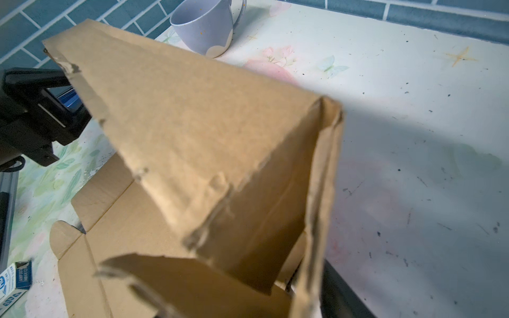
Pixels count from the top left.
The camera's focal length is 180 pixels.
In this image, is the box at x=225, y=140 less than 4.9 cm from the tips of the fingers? no
